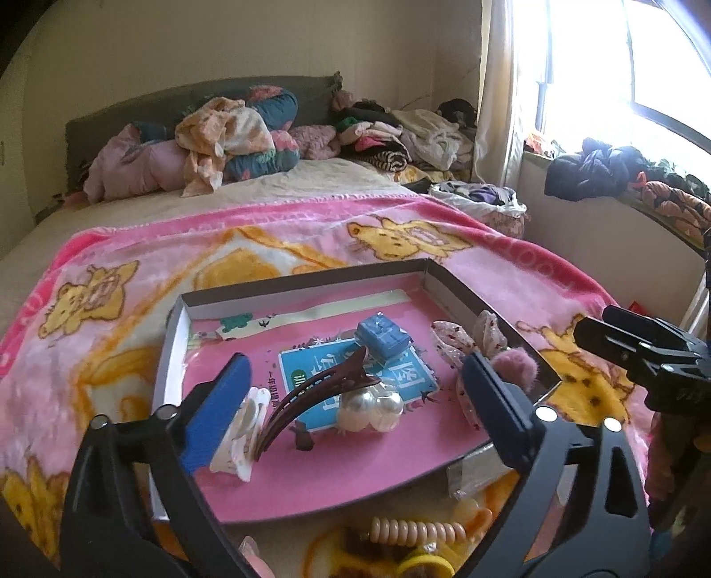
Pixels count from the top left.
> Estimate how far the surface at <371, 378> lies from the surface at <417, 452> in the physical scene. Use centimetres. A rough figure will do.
7 centimetres
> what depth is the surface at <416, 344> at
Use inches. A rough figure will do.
10 inches
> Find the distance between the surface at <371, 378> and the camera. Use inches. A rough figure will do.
7 inches
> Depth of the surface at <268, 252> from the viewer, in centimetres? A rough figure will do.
42 centimetres
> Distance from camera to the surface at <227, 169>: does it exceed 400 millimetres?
yep
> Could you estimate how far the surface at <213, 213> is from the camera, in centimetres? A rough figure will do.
54 centimetres
